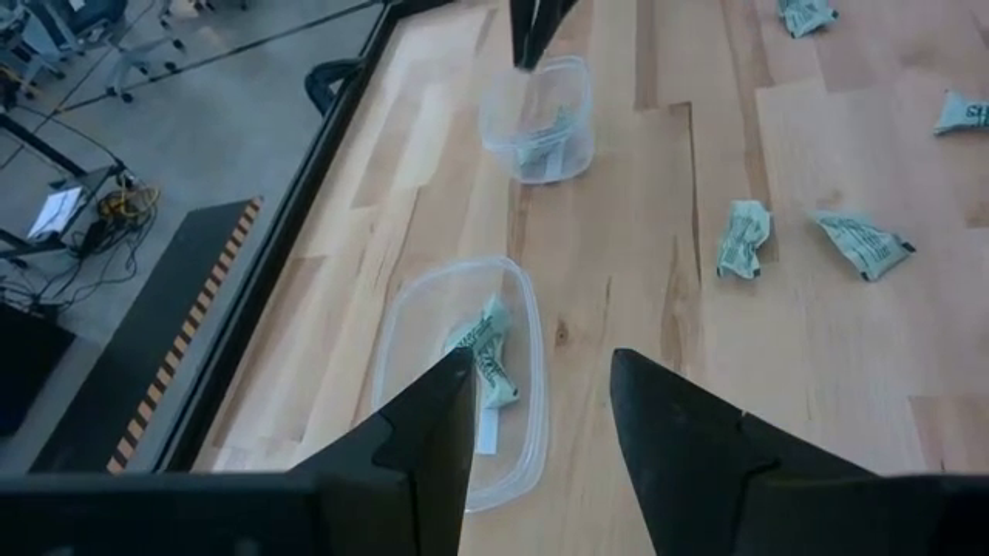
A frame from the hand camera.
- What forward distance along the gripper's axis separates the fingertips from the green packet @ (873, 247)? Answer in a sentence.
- The approach depth from the fingertips to the green packet @ (873, 247) is about 15.5 centimetres.
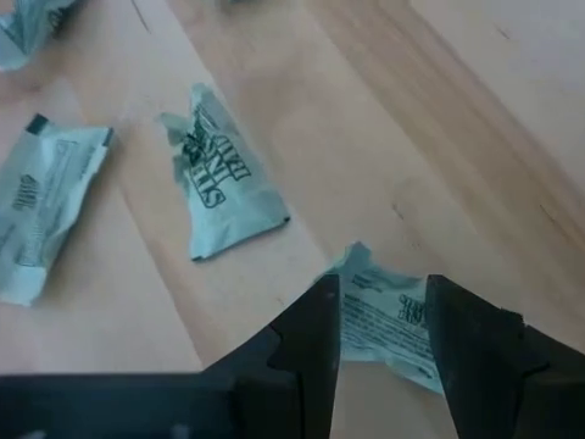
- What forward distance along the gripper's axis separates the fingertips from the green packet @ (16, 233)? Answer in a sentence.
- The approach depth from the fingertips to the green packet @ (16, 233) is about 1.9 centimetres.
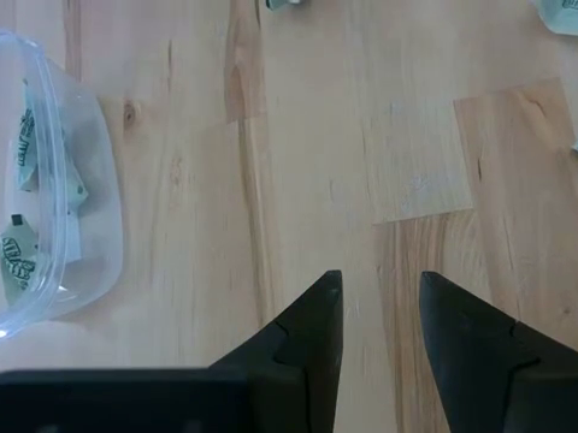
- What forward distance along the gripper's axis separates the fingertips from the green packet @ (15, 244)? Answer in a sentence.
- The approach depth from the fingertips to the green packet @ (15, 244) is about 8.9 centimetres.
